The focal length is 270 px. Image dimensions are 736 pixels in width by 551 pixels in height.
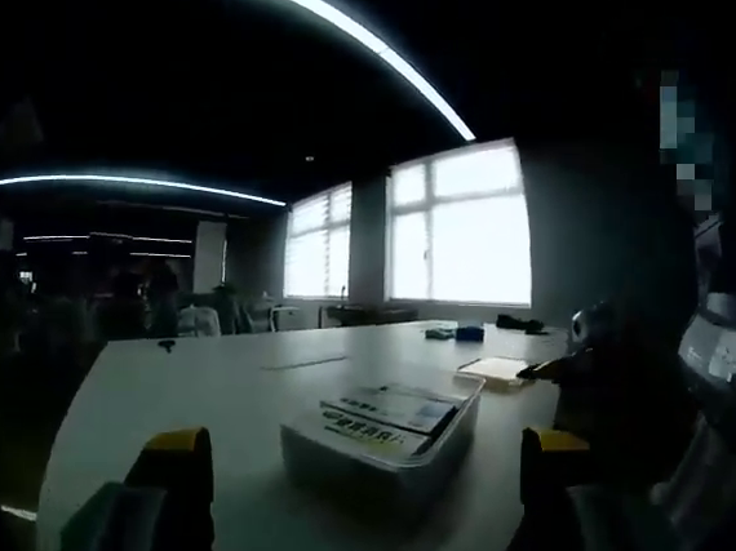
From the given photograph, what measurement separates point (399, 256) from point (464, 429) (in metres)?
3.089

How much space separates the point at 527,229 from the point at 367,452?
8.690 feet

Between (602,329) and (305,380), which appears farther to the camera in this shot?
(305,380)

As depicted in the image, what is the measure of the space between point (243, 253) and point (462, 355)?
18.788ft

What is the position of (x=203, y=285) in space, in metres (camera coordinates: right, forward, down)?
(-3.393, 4.941, 0.131)

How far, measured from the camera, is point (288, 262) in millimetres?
4799

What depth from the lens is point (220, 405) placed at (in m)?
0.360

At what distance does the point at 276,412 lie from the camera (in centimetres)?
36.5

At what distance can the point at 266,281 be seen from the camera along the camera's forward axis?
5125mm

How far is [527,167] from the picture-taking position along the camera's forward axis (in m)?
2.251

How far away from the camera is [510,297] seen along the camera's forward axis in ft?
7.742

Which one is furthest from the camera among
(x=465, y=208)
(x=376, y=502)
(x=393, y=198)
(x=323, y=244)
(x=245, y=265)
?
(x=245, y=265)

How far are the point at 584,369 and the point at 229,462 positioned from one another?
18.51 inches

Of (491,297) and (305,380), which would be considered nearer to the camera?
(305,380)

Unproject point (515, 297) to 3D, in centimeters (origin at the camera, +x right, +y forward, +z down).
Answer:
(139.5, 232.4, 18.0)

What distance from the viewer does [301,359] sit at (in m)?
0.727

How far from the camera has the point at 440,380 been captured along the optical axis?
552mm

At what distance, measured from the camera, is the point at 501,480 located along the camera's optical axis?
18.7 cm

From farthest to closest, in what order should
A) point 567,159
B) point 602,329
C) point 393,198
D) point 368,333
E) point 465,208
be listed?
point 393,198
point 465,208
point 567,159
point 368,333
point 602,329

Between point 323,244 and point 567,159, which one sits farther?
point 323,244

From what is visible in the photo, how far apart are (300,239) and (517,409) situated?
4562mm

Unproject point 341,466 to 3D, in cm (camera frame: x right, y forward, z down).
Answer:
(-2.1, 17.0, 14.3)

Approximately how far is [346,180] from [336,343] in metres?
3.403
